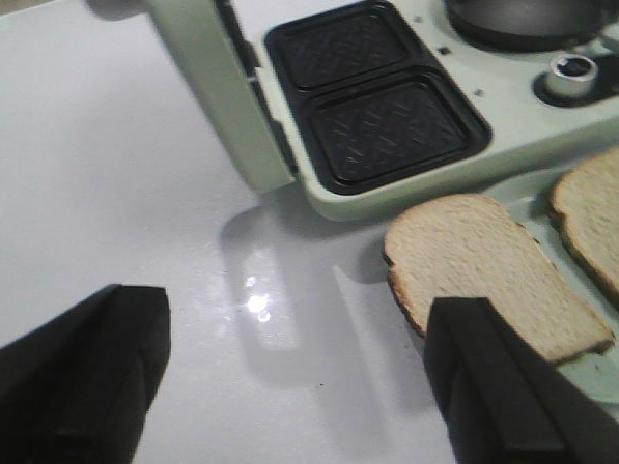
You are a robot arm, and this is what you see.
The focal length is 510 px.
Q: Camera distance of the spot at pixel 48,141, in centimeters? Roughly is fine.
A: 55 centimeters
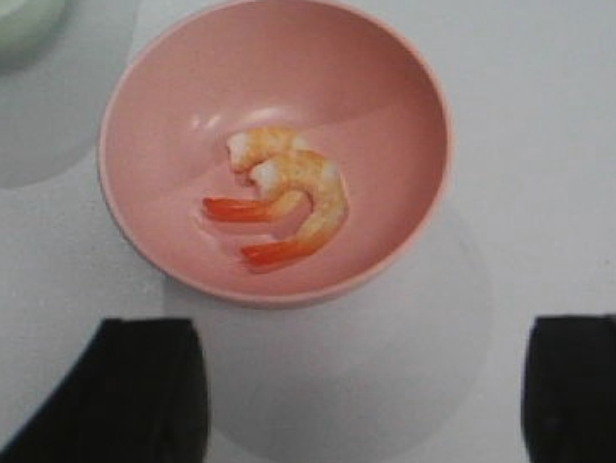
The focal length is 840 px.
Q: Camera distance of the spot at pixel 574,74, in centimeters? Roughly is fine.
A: 40 centimeters
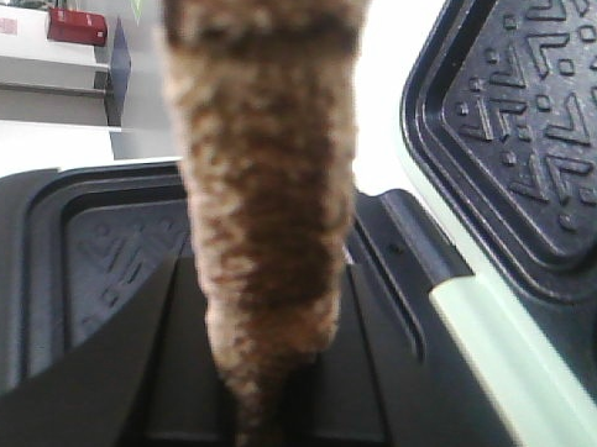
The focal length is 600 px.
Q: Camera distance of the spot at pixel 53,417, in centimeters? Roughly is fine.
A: 7 centimeters
